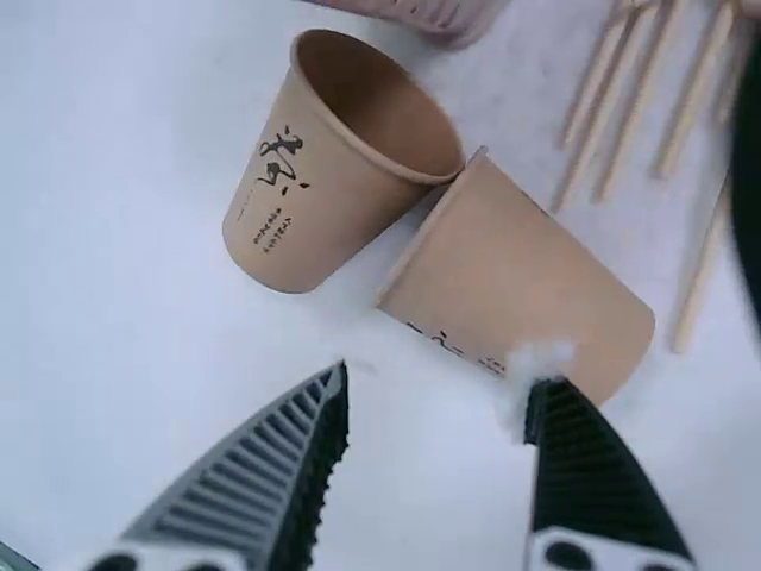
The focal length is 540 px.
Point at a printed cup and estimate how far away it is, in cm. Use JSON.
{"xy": [315, 198], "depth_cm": 18.4}
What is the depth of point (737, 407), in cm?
20.9
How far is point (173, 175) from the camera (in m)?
0.286
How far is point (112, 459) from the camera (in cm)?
37.8
